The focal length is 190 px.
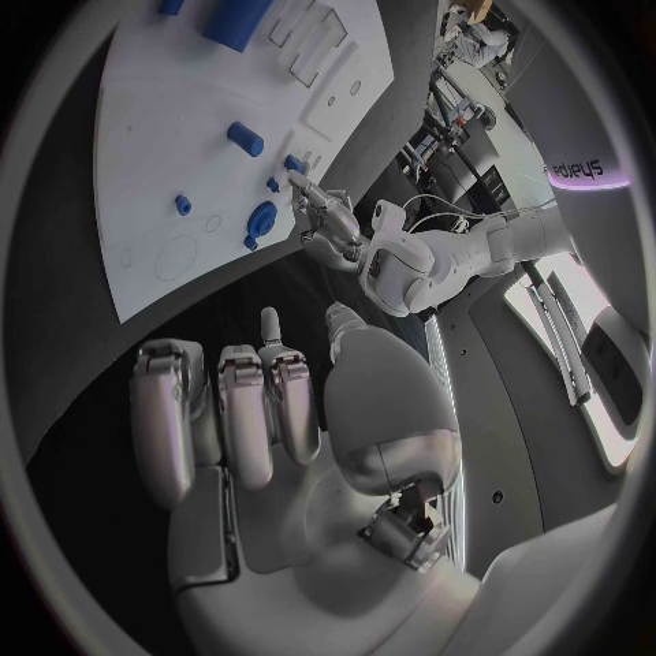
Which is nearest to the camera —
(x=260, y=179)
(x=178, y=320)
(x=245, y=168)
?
(x=245, y=168)

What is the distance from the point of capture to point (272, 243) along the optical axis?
407mm

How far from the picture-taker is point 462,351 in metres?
1.86

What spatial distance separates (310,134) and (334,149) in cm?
9.7

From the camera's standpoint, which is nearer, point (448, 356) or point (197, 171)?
point (197, 171)

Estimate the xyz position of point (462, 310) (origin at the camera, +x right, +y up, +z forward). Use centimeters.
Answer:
(206.4, 19.2, 225.0)

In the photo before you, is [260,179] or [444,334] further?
[444,334]

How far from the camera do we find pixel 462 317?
2172mm

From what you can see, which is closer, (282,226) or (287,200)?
(287,200)

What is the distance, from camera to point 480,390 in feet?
4.58

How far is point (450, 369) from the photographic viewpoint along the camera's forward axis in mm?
1879

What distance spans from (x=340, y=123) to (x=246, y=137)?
0.671 ft

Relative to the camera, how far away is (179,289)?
0.24 meters

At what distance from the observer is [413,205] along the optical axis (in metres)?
1.23

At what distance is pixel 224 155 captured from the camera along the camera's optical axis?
134 mm

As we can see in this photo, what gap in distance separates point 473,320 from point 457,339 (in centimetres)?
32.1

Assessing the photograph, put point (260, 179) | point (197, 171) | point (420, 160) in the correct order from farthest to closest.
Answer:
point (420, 160)
point (260, 179)
point (197, 171)

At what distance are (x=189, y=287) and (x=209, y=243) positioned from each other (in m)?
0.08

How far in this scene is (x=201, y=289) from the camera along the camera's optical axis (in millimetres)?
295

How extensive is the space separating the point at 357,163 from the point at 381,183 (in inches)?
37.94

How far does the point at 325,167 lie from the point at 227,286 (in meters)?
0.29

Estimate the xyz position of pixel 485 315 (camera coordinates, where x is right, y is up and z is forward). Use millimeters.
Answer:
(2114, 126, 1826)

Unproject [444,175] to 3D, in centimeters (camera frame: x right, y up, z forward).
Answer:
(100.2, 99.6, 111.5)
